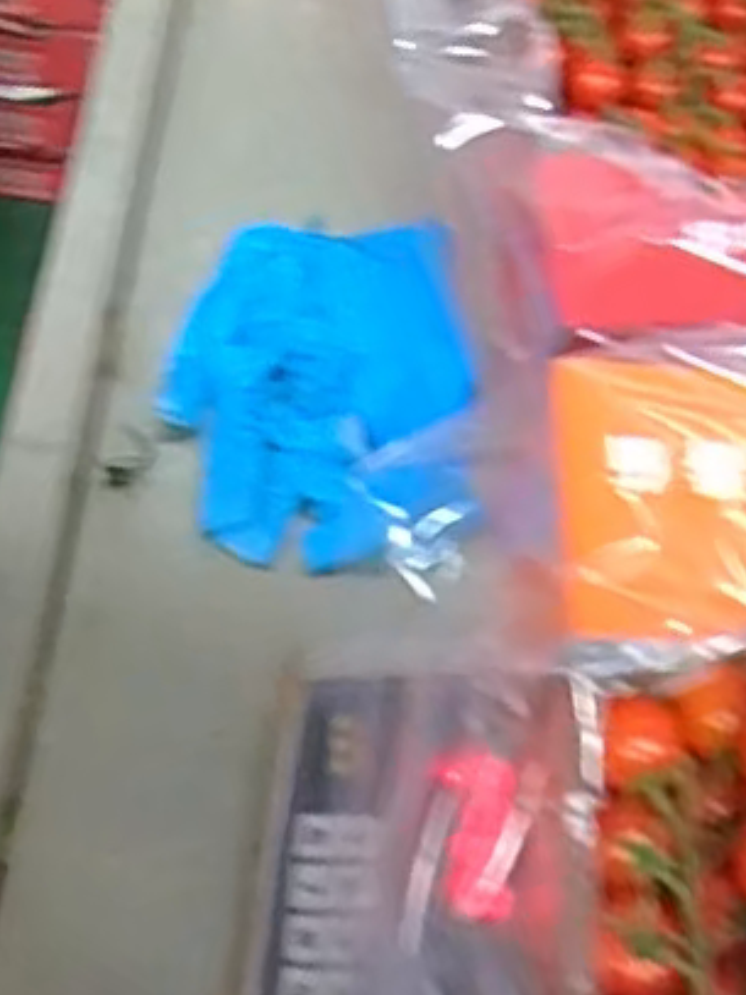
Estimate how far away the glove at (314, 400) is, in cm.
60.0
